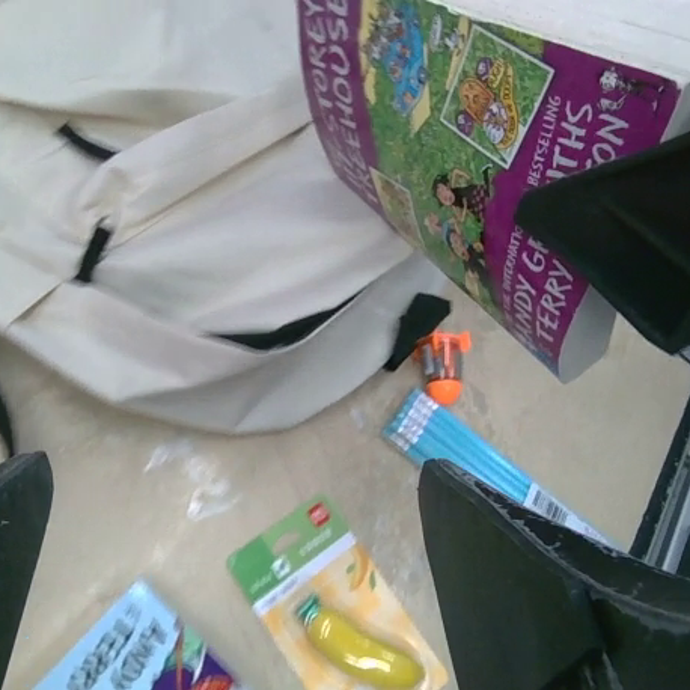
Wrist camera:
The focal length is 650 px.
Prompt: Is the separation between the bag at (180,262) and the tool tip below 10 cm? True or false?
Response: false

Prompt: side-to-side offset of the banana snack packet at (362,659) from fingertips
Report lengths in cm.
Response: Something like 6.0 cm to the right.

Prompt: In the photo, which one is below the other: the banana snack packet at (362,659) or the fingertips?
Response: In the photo, the banana snack packet at (362,659) is below the fingertips.

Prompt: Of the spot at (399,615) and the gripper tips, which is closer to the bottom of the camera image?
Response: The spot at (399,615) is closer to the bottom edge than the gripper tips.

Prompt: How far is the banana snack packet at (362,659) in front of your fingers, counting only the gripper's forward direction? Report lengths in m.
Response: It's 0.037 m.

